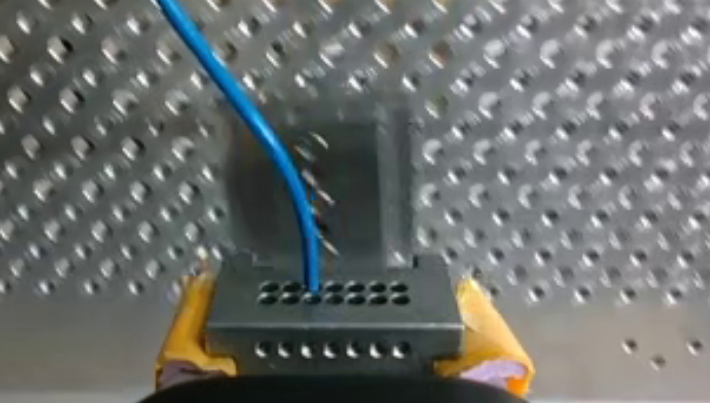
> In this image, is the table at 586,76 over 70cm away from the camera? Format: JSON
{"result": false}
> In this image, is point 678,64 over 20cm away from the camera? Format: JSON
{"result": true}
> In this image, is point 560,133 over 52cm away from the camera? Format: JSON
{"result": false}
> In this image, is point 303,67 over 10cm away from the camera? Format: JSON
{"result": true}
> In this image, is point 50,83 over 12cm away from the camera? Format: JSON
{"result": true}
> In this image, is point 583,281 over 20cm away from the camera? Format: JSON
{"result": true}
